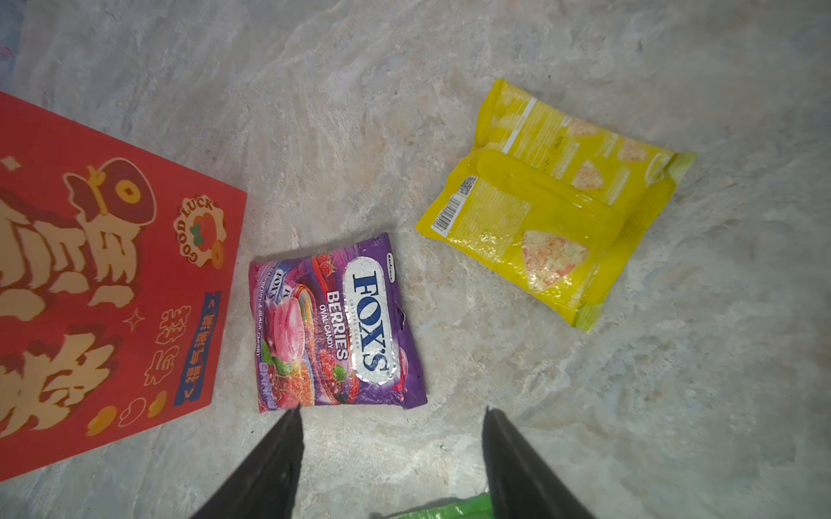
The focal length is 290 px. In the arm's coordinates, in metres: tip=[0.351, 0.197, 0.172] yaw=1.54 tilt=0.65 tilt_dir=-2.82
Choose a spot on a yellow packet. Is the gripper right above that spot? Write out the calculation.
Yellow packet: at (553, 202)
Going straight down, the gripper lands at: (438, 349)
Gap right in the picture ≈ 0.086 m
Gap up in the picture ≈ 0.101 m
Picture right, in the arm's axes = (cos(yaw), sin(yaw)) = (cos(1.54), sin(1.54)) = (0.031, 1.000)
Picture up, in the arm's axes = (-sin(yaw), cos(yaw)) = (-1.000, 0.031)
Move = gap right * picture right + gap up * picture up = 0.086 * (0.031, 1.000) + 0.101 * (-1.000, 0.031) = (-0.098, 0.089) m
Goal = tip + move = (0.351, 0.197) + (-0.098, 0.089) = (0.253, 0.286) m
Length of the move = sqrt((-0.098)^2 + 0.089^2) = 0.132 m
Lined up (within 0.02 m)? 0.132 >= 0.02, so no
